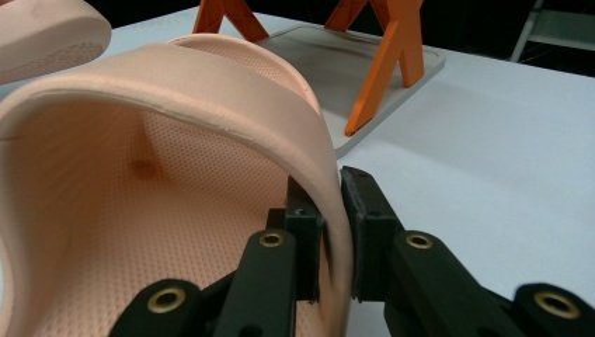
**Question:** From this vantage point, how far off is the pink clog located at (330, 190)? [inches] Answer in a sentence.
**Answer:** From the look of it, the pink clog located at (330, 190) is 3.2 inches from the camera.

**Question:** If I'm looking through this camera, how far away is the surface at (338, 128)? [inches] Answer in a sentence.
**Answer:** Seen from the camera, the surface at (338, 128) lies at a depth of 10.6 inches.

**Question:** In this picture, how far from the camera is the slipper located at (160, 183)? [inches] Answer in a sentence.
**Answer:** Relative to the camera, the slipper located at (160, 183) sits at a depth of 6.6 inches.

